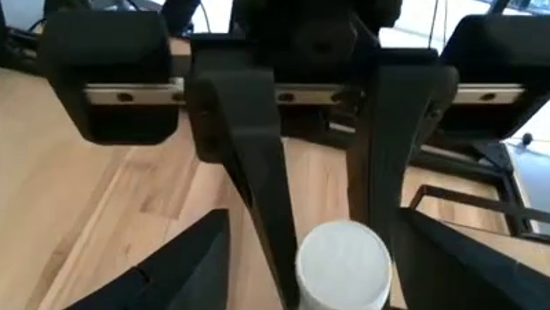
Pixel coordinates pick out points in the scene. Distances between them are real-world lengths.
* **Distance (the spot at pixel <485, 226>, the spot at pixel <175, 95>):** 20.4 inches
* **viewer distance to the spot at pixel <192, 14>:** 32.7 inches
* **Distance (the spot at pixel <266, 168>, the spot at pixel <338, 179>):** 17.5 inches
* **the spot at pixel <233, 87> camera range:** 5.7 inches
